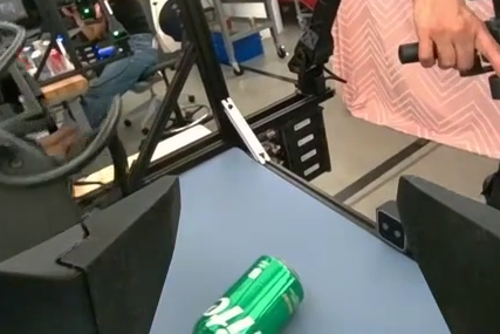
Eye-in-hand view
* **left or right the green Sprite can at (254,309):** left
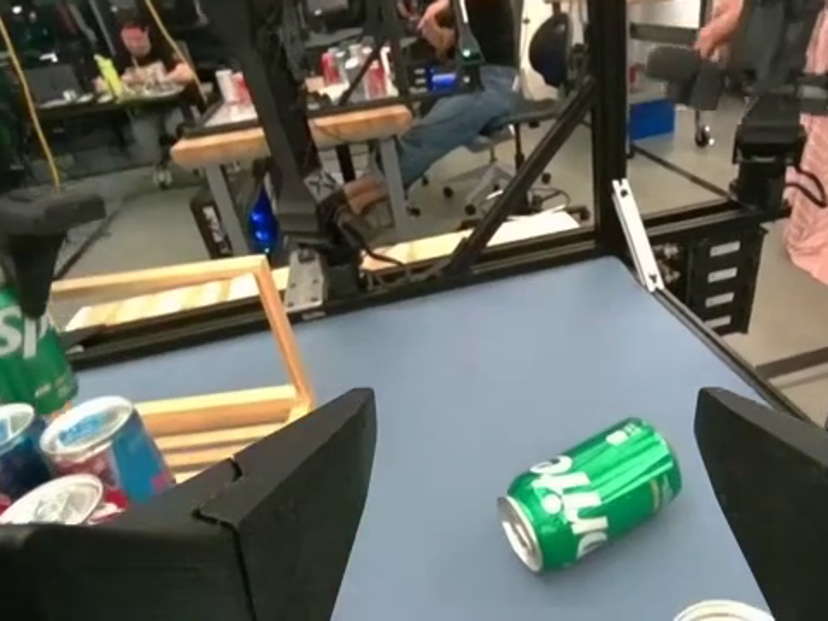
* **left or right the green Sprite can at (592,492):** right
